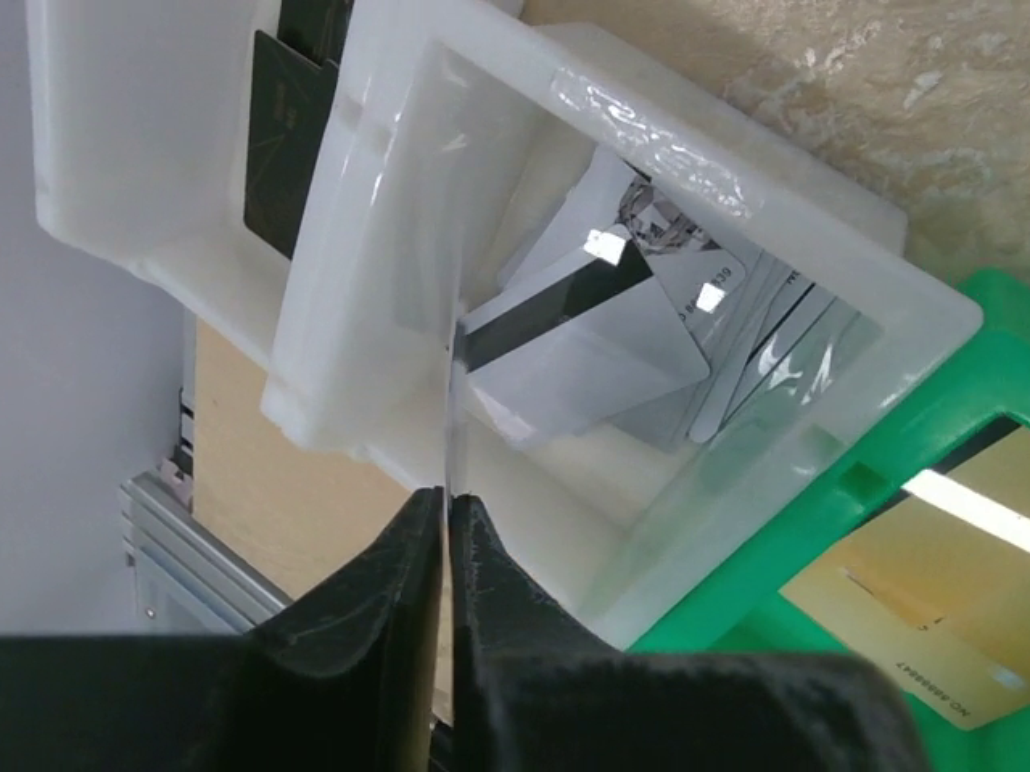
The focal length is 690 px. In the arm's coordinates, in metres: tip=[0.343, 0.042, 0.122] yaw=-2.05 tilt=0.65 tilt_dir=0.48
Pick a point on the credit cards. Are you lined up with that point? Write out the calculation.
Credit cards: pixel (599, 375)
Where the gripper would land if it went straight down: (615, 350)
Error right in the picture ~ -0.005 m
Error up in the picture ~ -0.010 m
Picture right, in the arm's axes = (cos(yaw), sin(yaw)) = (cos(-2.05), sin(-2.05)) = (-0.461, -0.887)
Picture up, in the arm's axes = (-sin(yaw), cos(yaw)) = (0.887, -0.461)
Move = error right * picture right + error up * picture up = -0.005 * (-0.461, -0.887) + (-0.010) * (0.887, -0.461) = (-0.007, 0.009) m
New position = tip + move = (0.343, 0.042) + (-0.007, 0.009) = (0.336, 0.051) m
Distance to move = sqrt((-0.007)**2 + 0.009**2) = 0.011 m
Lined up (within 0.02 m)? 0.011 < 0.02, so yes
